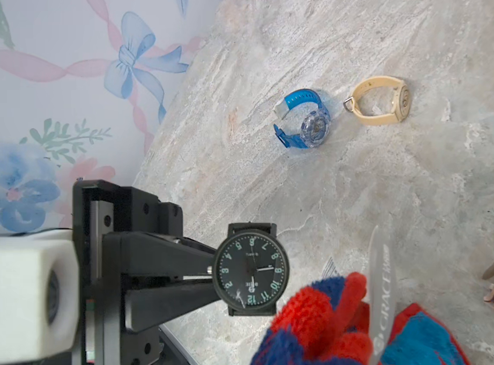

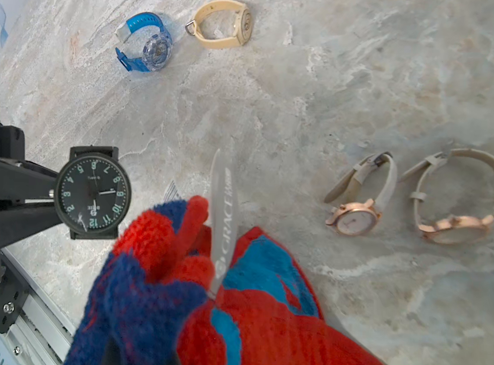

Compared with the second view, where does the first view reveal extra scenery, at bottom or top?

top

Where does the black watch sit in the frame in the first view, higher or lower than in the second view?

lower

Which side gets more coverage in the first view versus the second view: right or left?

left

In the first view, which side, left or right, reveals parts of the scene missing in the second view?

left

